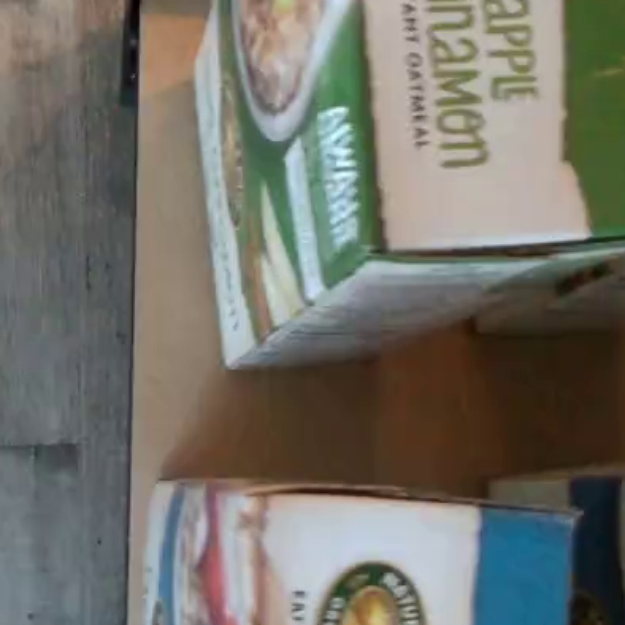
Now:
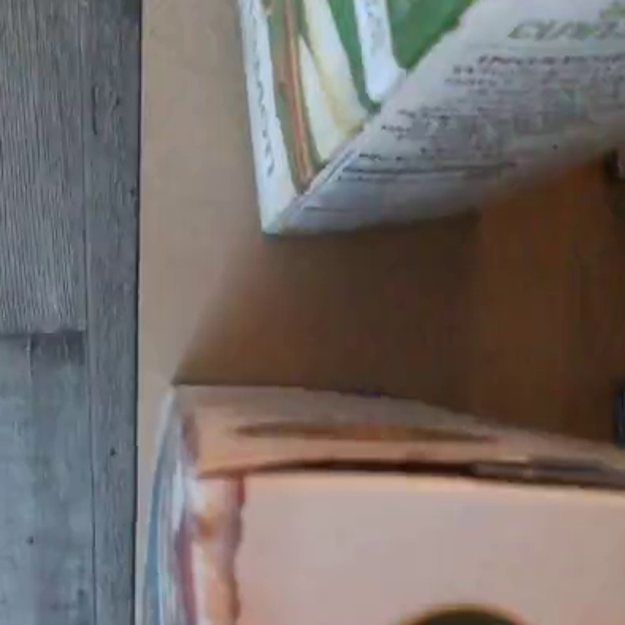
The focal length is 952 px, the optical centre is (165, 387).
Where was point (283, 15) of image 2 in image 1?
[248, 234]
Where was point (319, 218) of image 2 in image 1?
[270, 359]
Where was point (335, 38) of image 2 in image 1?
[287, 261]
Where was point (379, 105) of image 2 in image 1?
[313, 303]
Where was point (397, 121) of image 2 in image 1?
[323, 310]
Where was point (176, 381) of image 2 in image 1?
[162, 478]
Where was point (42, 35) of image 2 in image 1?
[47, 216]
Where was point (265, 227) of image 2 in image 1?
[228, 364]
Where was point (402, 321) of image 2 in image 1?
[327, 434]
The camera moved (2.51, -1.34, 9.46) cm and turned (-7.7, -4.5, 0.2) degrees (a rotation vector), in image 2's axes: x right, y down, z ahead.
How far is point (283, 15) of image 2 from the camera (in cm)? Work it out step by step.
Same point in image 1: (248, 234)
Lens distortion: small
Corrected for the turn = (248, 234) rotated by (7.7, 4.5, -0.2) degrees = (327, 96)
Parallax in y = 96 - 15 = 81 px
Pixels from centre = 96 - 387 = -291 px
Depth = (focal length * move down - pixels from centre * move ahead) / parallax = (952 * (-1.34) - (-291) * 9.46) / 81 = (-1275.68 - (-2752.86)) / 81 = 1477.18 / 81 = 18.2 cm
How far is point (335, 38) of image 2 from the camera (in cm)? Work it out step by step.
Same point in image 1: (287, 261)
Lens distortion: small
Corrected for the turn = (287, 261) rotated by (7.7, 4.5, -0.2) degrees = (368, 124)
Parallax in y = 124 - 38 = 86 px
Pixels from centre = 124 - 387 = -263 px
Depth = (focal length * move down - pixels from centre * move ahead) / parallax = (952 * (-1.34) - (-263) * 9.46) / 86 = (-1275.68 - (-2487.98)) / 86 = 1212.3 / 86 = 14.1 cm
